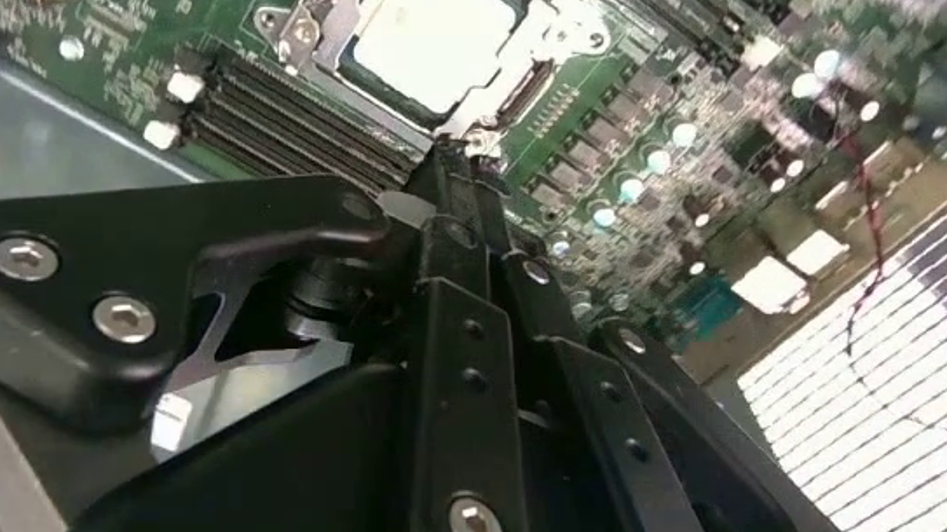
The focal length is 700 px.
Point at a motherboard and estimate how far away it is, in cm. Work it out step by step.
Pixel: (651, 7)
Opposite edges: (34, 74), (921, 74)
Apparent span = 921 - 34 = 887 px
True span ≈ 30.7 cm
Distance = focal length · true span / apparent span = 700 · 30.7 / 887 = 24.2 cm
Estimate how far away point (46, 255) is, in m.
0.072
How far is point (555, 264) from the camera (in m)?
0.277
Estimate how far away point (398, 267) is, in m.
0.115
